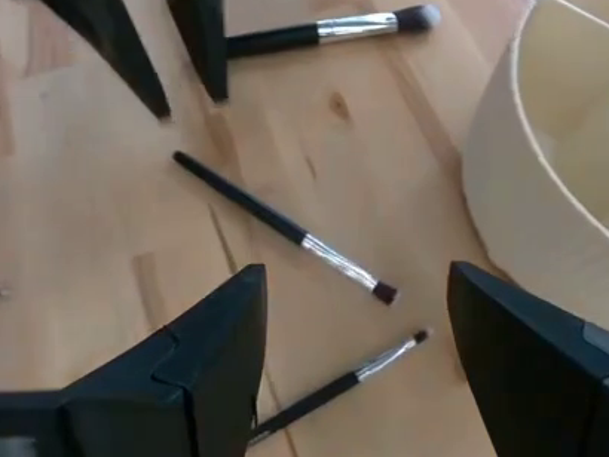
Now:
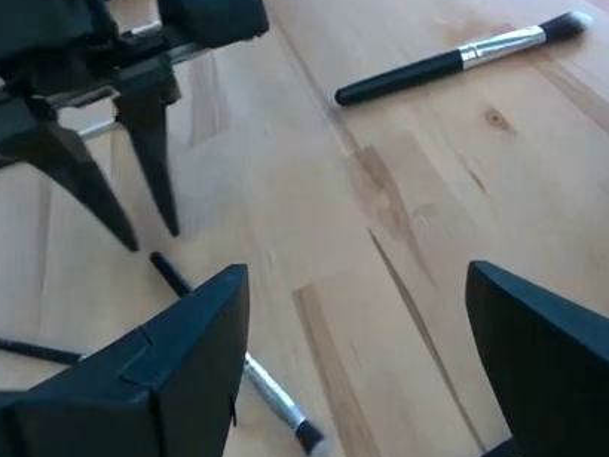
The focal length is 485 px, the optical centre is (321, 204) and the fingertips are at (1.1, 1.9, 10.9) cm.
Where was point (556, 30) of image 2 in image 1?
[408, 22]
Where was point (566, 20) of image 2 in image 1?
[418, 13]
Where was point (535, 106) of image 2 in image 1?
[374, 97]
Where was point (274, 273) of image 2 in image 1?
[114, 238]
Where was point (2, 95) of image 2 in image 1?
out of view
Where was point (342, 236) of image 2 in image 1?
[182, 207]
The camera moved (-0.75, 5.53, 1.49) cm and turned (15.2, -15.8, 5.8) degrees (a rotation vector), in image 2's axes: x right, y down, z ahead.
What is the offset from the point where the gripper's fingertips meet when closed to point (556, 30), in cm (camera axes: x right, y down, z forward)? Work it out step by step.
Match in image 1: (408, 22)
Lens distortion: small
With the camera's turn undone = (408, 22) rotated by (-15.2, 15.8, -5.8) degrees = (533, 135)
Disparity in y = 135 - 30 = 105 px
Pixels from centre = 135 - 204 = -69 px
Depth = (focal length * move down - pixels from centre * move ahead) / disparity = (485 * 5.53 - (-69) * 1.49) / 105 = (2682.05 - (-102.81)) / 105 = 2784.86 / 105 = 26.5 cm
Right of the camera ~ 13.0 cm
Down from the camera ~ -9.6 cm
From the fingertips = (right, down, depth) - fingertips = (13.0, -9.6, 26.5) - (1.1, 1.9, 10.9) = (11.9, -11.5, 15.6) cm
Is that point where the fingertips would close? no
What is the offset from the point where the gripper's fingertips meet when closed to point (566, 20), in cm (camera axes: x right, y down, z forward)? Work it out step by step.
Match in image 1: (418, 13)
Lens distortion: small
With the camera's turn undone = (418, 13) rotated by (-15.2, 15.8, -5.8) degrees = (542, 125)
Disparity in y = 125 - 20 = 105 px
Pixels from centre = 125 - 204 = -79 px
Depth = (focal length * move down - pixels from centre * move ahead) / disparity = (485 * 5.53 - (-79) * 1.49) / 105 = (2682.05 - (-117.71)) / 105 = 2799.76 / 105 = 26.7 cm
Right of the camera ~ 13.7 cm
Down from the camera ~ -10.3 cm
From the fingertips = (right, down, depth) - fingertips = (13.7, -10.3, 26.7) - (1.1, 1.9, 10.9) = (12.6, -12.2, 15.8) cm
Is that point where the fingertips would close? no
